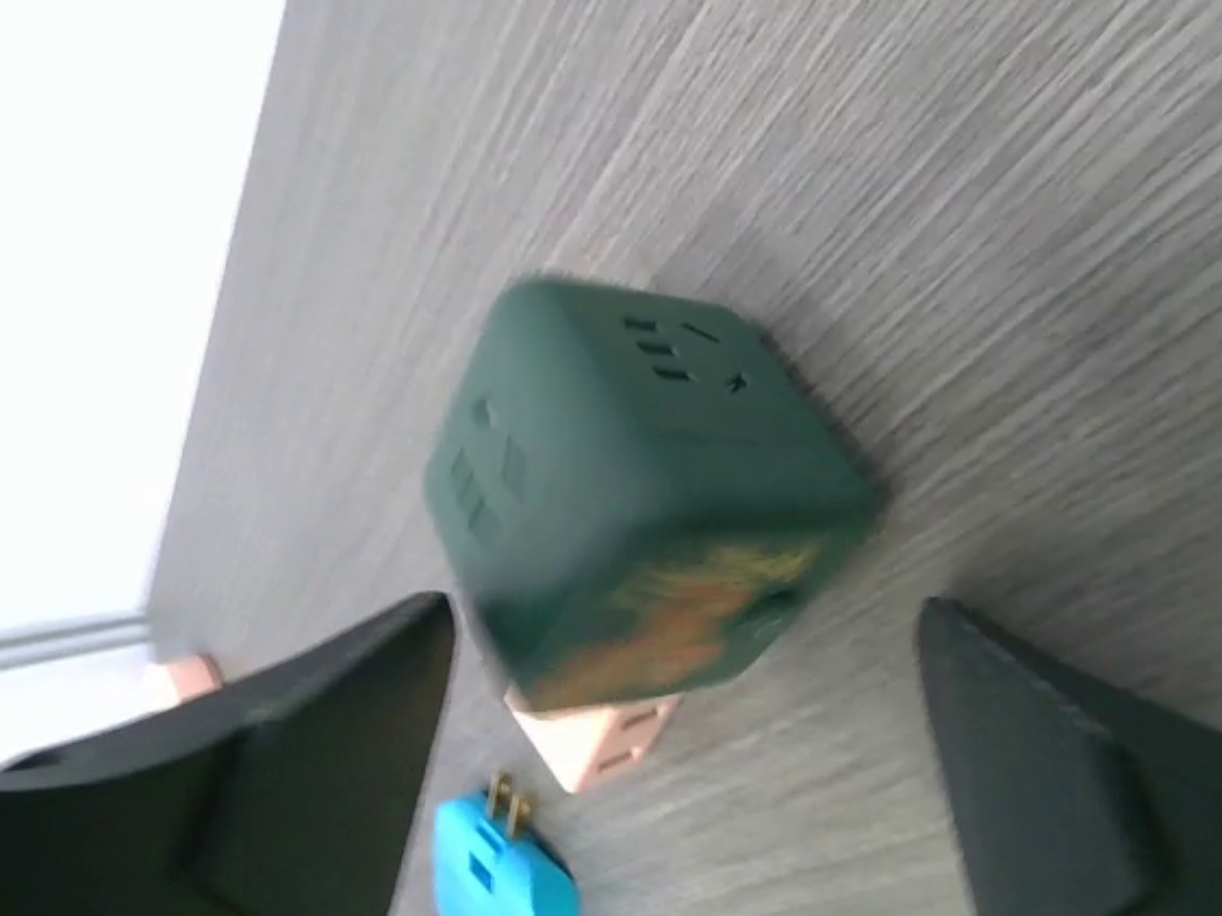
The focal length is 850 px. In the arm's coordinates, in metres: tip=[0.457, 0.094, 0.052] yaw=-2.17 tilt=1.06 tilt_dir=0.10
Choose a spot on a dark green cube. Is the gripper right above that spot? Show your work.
Dark green cube: at (643, 498)
Going straight down, the gripper lands at: (681, 622)
Error right in the image ≈ 0.022 m (measured parallel to the ground, though from here the point appears left of the landing spot)
Error up in the image ≈ 0.026 m
Image right, in the arm's axes = (cos(yaw), sin(yaw)) = (cos(-2.17), sin(-2.17)) = (-0.564, -0.826)
Image up, in the arm's axes = (-sin(yaw), cos(yaw)) = (0.826, -0.564)
Move = error right · image right + error up · image up = 0.022 · (-0.564, -0.826) + 0.026 · (0.826, -0.564) = (0.009, -0.033) m
Goal = tip + move = (0.457, 0.094) + (0.009, -0.033) = (0.466, 0.061) m
Length of the move = √(0.009² + (-0.033)²) = 0.034 m
Lined up (within 0.02 m)? 0.034 ≥ 0.02, so no
